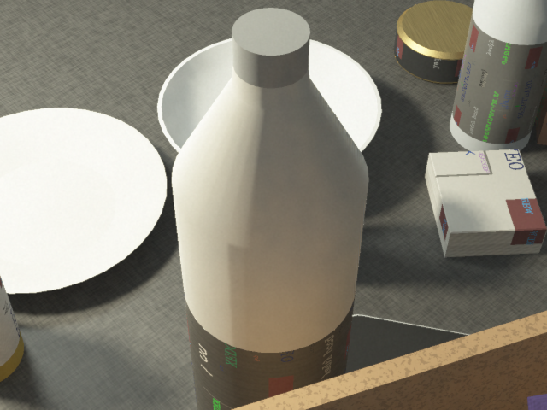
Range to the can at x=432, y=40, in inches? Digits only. 31.1
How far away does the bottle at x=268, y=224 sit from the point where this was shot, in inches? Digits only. 14.6
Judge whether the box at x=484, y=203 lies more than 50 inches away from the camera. No
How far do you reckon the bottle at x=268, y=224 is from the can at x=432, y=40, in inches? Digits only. 18.4
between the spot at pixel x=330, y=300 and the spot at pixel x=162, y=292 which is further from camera spot at pixel x=162, y=292
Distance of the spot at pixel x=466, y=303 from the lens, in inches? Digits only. 25.3
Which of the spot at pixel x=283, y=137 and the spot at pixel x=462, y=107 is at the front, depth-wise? spot at pixel x=283, y=137
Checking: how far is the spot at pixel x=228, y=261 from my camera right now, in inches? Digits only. 15.2
